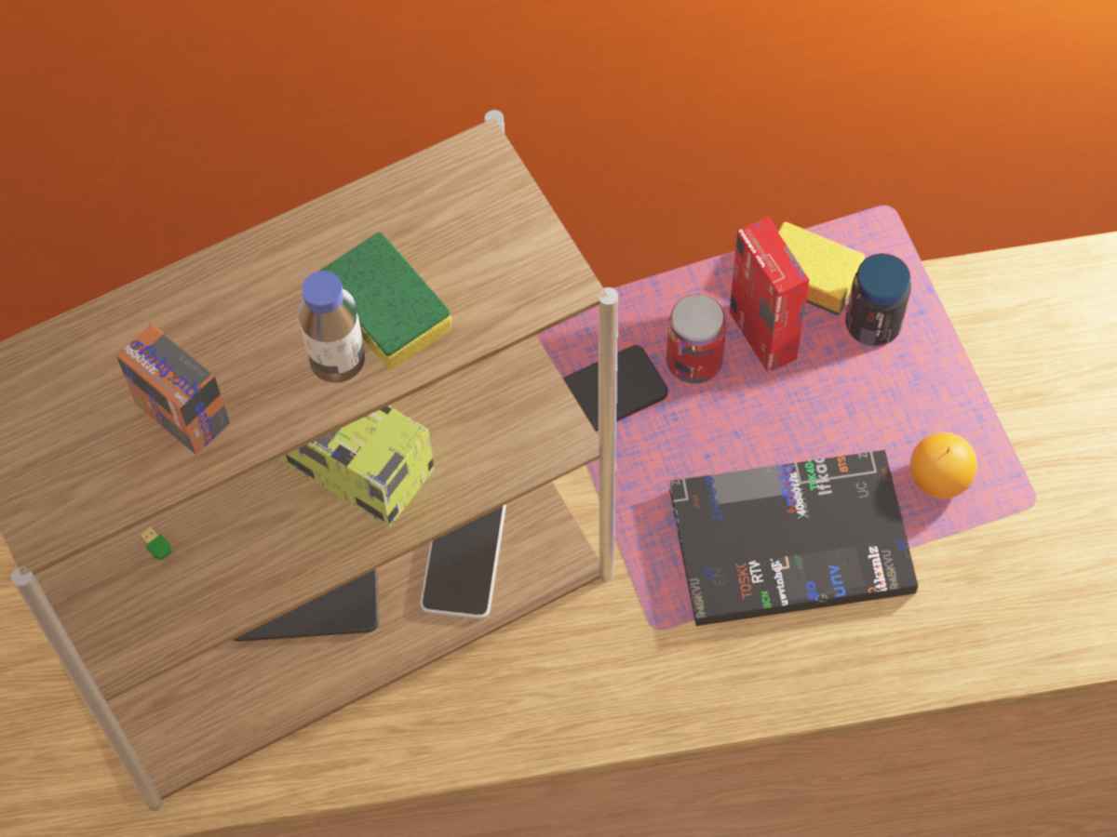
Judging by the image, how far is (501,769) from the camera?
2206 mm

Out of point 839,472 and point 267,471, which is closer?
point 267,471

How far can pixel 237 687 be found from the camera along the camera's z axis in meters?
2.241

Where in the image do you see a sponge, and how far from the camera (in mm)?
[390,300], 1761 mm

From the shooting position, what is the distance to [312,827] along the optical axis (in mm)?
3002

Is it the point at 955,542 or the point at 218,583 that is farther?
the point at 955,542

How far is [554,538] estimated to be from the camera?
7.579ft

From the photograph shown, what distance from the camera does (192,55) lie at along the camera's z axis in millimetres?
2445

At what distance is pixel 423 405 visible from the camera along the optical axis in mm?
2067

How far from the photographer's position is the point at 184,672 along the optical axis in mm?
2250

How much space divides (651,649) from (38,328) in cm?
76.0

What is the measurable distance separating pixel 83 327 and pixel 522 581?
25.72 inches

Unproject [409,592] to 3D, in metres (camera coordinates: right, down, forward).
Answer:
(-0.153, 0.179, 2.285)

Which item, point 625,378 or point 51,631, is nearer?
point 51,631

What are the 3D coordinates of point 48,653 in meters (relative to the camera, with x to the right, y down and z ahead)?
(-0.518, 0.239, 2.270)

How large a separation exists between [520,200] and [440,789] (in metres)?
0.659

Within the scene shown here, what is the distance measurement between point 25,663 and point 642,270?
109.1 cm

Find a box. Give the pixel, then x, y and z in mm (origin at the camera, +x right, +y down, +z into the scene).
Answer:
(768, 294), at (214, -127, 2283)

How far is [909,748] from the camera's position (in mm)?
3038
